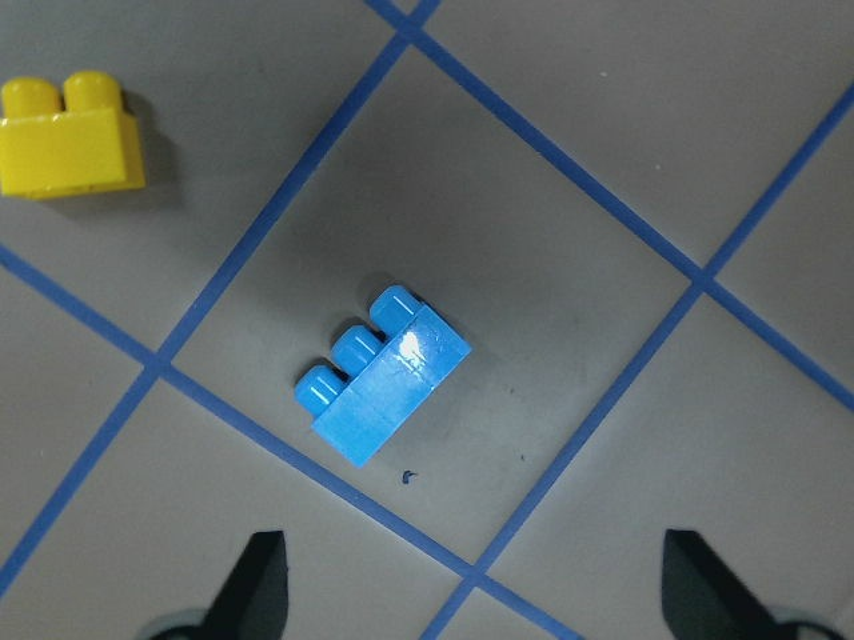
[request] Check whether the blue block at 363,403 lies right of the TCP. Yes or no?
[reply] no
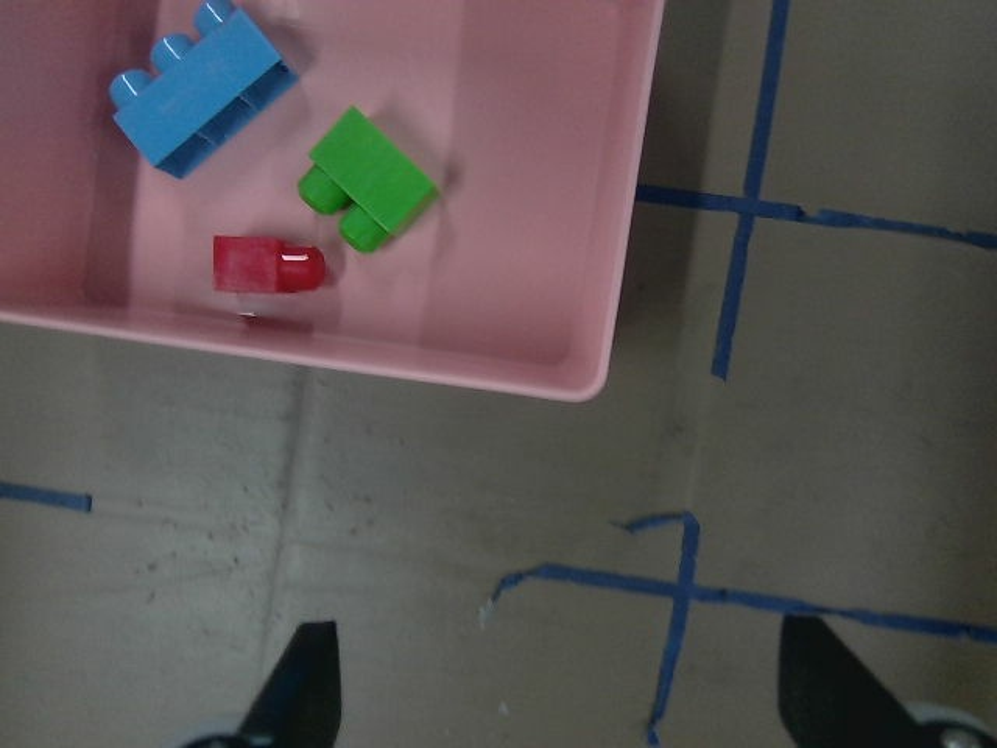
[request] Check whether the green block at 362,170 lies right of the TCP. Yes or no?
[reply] no
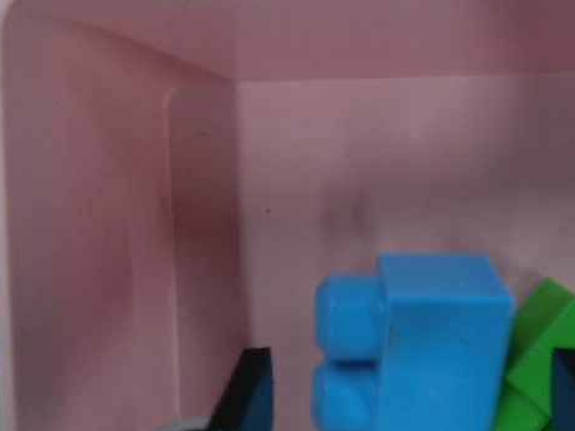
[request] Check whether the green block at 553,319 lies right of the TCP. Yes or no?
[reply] yes
